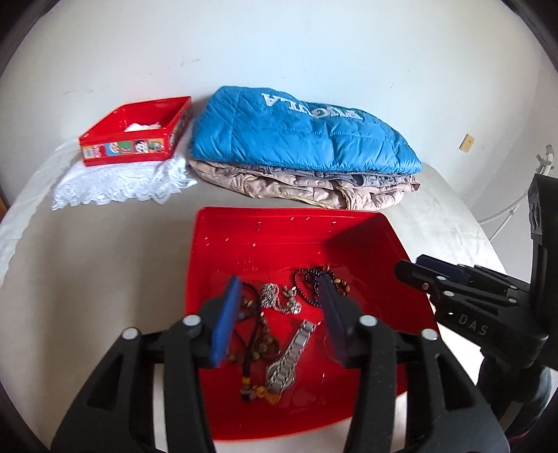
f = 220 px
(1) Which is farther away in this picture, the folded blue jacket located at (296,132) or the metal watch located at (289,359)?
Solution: the folded blue jacket
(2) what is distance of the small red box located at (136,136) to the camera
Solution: 30.8 centimetres
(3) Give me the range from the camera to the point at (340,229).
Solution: 30.1 centimetres
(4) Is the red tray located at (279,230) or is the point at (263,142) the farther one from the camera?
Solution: the point at (263,142)
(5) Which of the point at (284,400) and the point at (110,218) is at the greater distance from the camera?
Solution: the point at (110,218)
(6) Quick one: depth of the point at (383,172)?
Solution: 39.7 centimetres
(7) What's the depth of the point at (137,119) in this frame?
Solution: 46.6 centimetres
